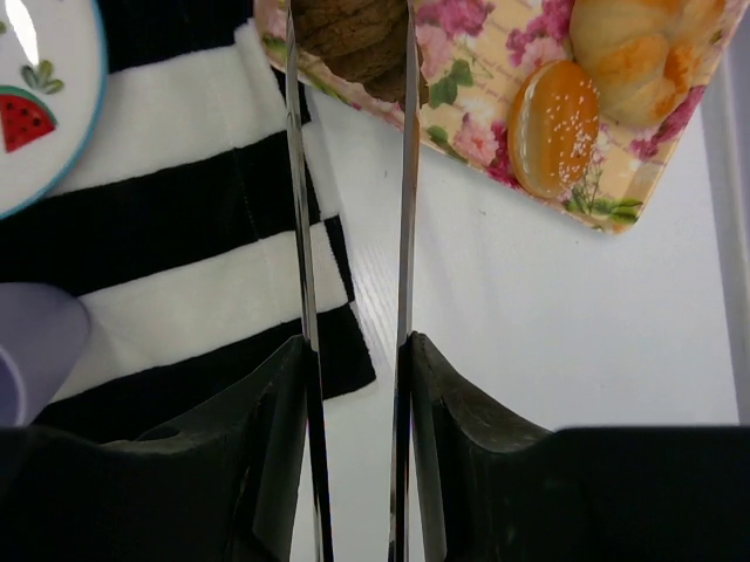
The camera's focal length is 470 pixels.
> Say someone nudges the plate at (53, 52) straight away from the middle of the picture. Would it slide right or left?
left
> If you counted objects on each side of the photo's vertical midline, which side's count, left or right, would leave out the plate at (53, 52)?
right
> When the pale round bun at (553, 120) is dragged toward the photo's centre, which side of it leads, left or right?
left
